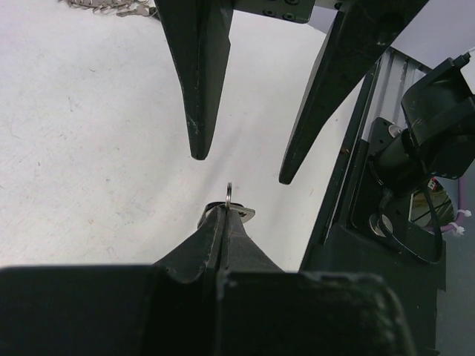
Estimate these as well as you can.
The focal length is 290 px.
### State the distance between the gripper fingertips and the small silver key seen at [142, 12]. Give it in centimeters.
roughly 39.4 centimeters

